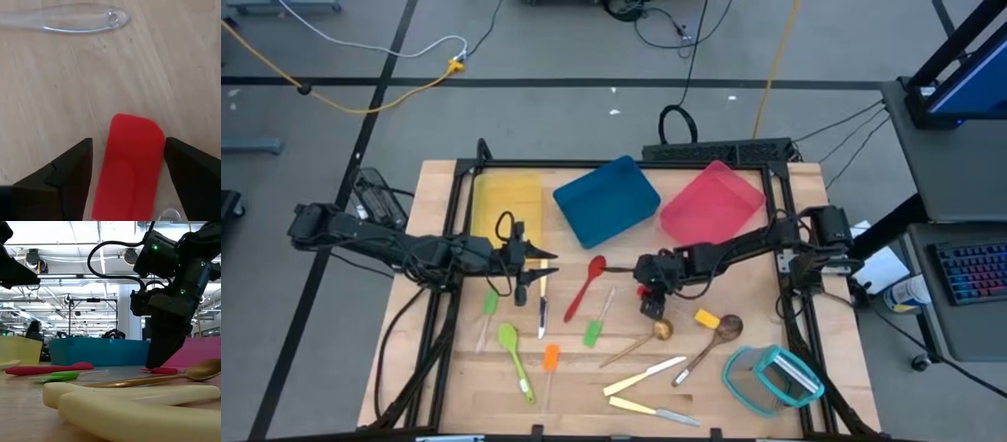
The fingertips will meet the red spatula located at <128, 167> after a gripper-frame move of 0.1 centimeters to the left, 0.6 centimeters down and 1.1 centimeters back.
